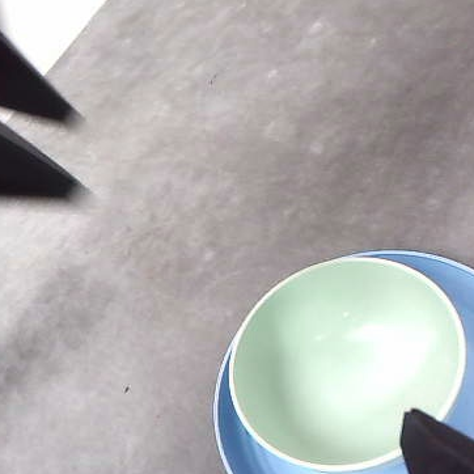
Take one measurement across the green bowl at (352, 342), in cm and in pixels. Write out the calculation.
Real size ≈ 13.2 cm
Opposite edges: (258, 440), (435, 285)
Apparent size = √((435 - 258)² + (440 - 285)²) = 235 px
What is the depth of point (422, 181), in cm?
45.0
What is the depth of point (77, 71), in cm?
83.0
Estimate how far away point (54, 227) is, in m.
0.650
